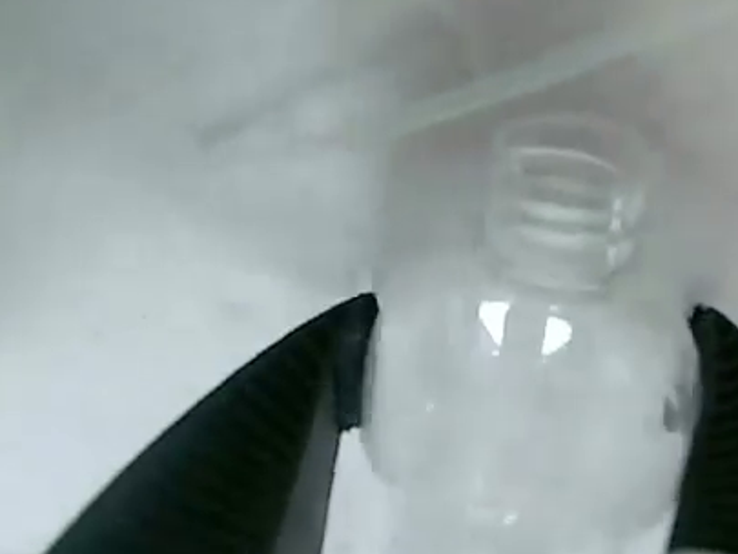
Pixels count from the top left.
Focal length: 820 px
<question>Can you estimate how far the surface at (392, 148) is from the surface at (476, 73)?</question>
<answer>1.7 cm</answer>
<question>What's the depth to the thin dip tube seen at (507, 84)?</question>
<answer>Somewhere near 11.4 cm.</answer>
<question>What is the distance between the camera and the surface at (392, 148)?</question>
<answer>It's roughly 12.2 cm from the lens.</answer>
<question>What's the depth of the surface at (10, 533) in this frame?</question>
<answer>The camera is 17.7 cm from the surface at (10, 533).</answer>
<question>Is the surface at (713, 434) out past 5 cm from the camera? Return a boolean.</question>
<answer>true</answer>
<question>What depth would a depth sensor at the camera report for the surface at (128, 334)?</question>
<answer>Approximately 14.7 cm.</answer>
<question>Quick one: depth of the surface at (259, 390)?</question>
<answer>Around 11.2 cm.</answer>
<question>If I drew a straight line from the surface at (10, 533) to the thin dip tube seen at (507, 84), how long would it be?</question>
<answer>It comes to 13.6 cm.</answer>
